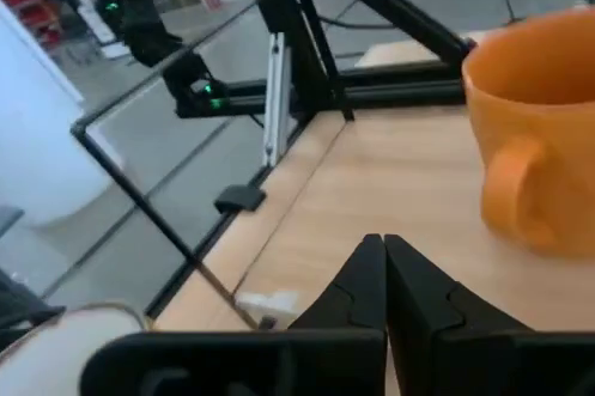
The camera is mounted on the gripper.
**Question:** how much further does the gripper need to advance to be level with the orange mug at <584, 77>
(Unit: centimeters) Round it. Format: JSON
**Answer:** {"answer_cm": 10}

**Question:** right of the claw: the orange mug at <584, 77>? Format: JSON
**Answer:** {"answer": true}

